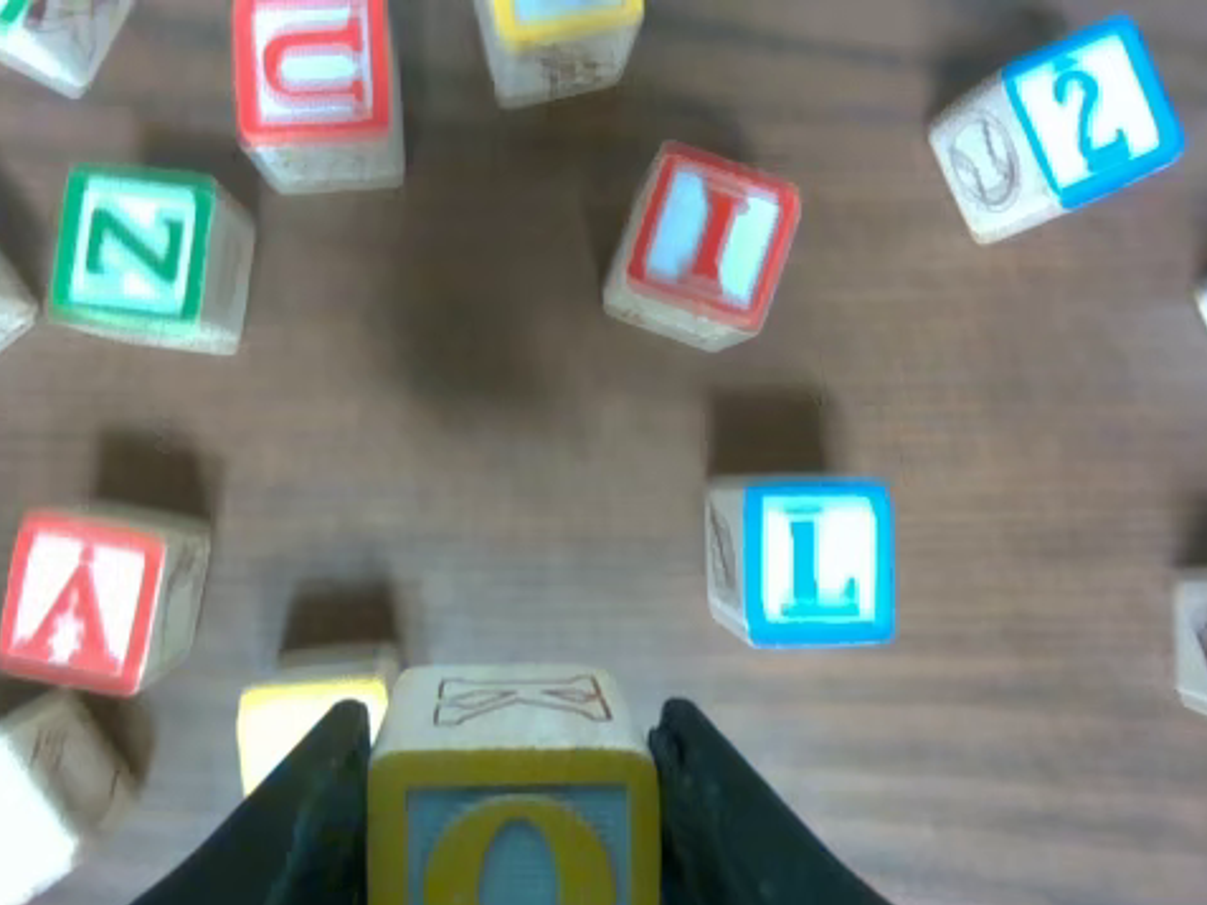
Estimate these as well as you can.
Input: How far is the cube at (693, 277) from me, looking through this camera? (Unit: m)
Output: Seen from the camera, the cube at (693, 277) lies at a depth of 0.165 metres.
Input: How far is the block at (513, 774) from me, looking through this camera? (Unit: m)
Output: Seen from the camera, the block at (513, 774) lies at a depth of 0.080 metres.
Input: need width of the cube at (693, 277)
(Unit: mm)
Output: The width across the cube at (693, 277) works out to 32 millimetres.
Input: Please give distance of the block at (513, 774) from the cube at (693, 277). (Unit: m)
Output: The distance from the block at (513, 774) to the cube at (693, 277) is 0.114 metres.
